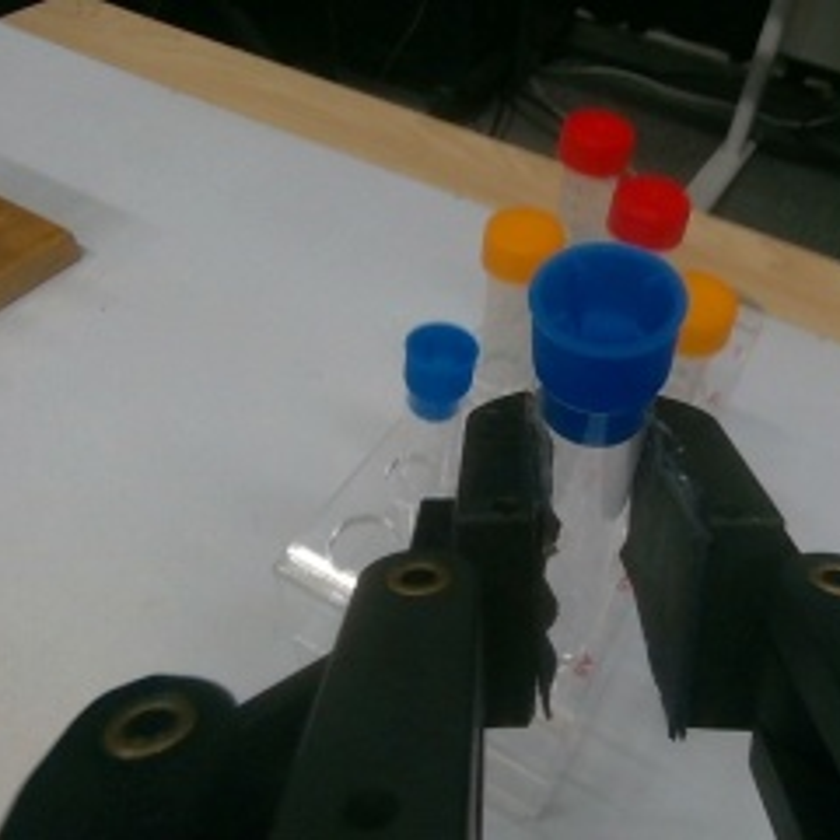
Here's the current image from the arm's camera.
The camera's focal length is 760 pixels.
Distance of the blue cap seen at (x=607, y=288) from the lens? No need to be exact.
about 3 inches
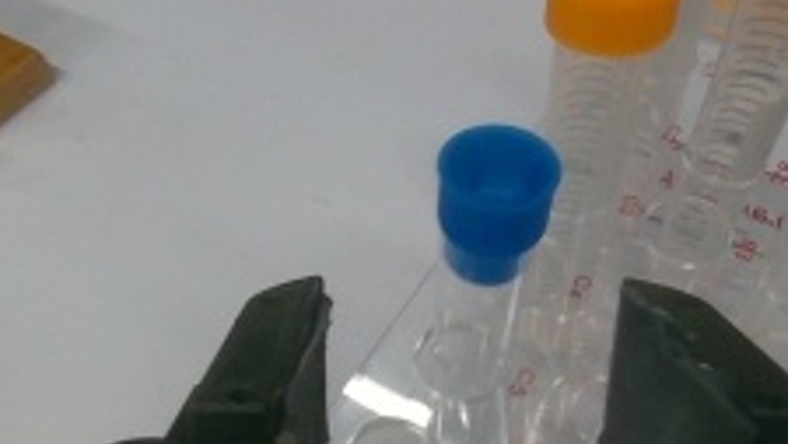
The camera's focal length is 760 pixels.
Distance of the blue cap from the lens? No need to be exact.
about 4 inches
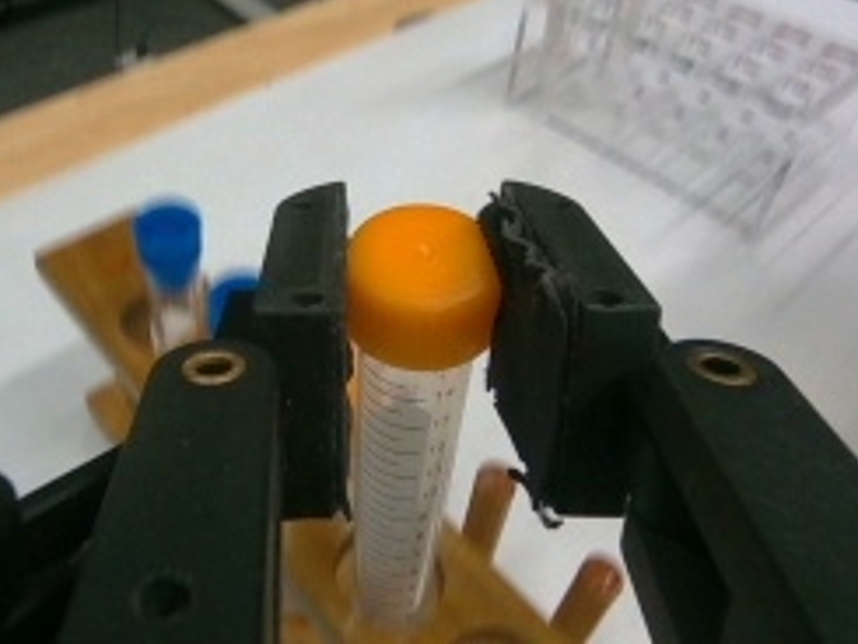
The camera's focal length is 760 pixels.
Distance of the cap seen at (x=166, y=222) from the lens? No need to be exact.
about 7 inches
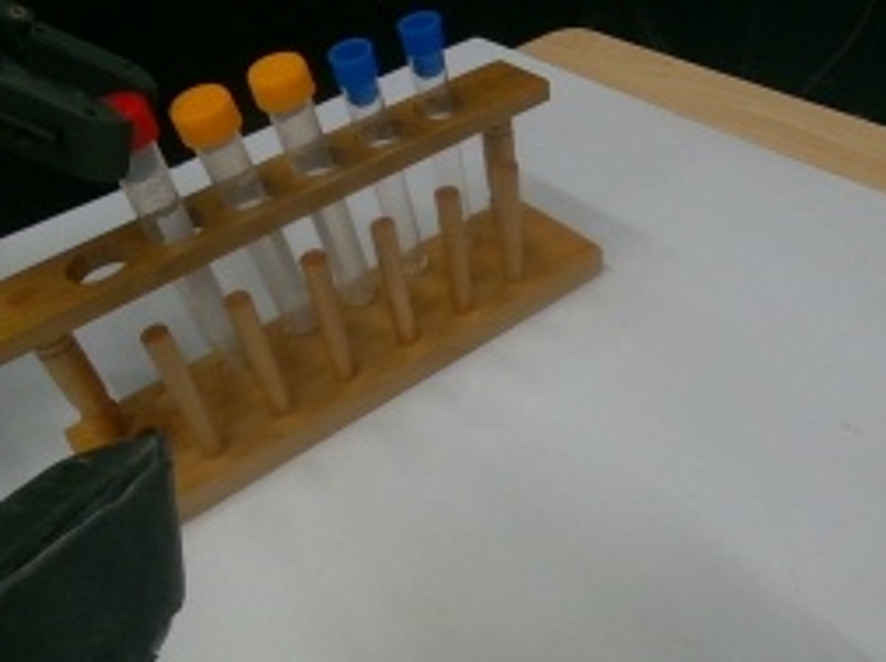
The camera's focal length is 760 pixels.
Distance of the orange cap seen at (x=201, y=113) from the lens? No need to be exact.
about 10 inches
